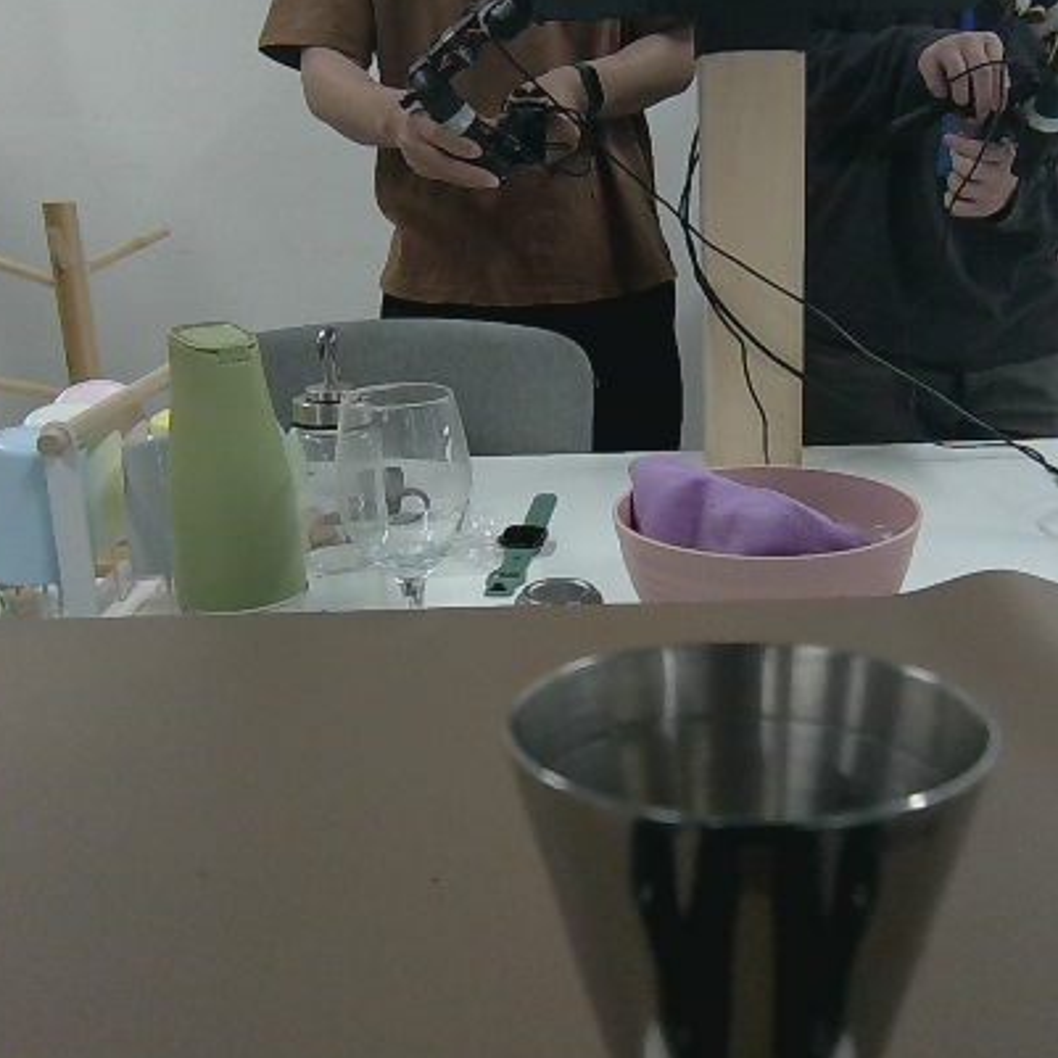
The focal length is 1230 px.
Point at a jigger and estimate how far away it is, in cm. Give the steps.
Location: (758, 1006)
Edge pixels: (555, 885), (943, 885)
Size in the image = 943 - 555 = 388 px
Real size ≈ 6.1 cm
Depth = focal length · real size / size in the image = 1230 · 6.1 / 388 = 19.3 cm
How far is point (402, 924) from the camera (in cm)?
37.3
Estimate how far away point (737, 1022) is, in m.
0.180
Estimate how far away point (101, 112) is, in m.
2.320
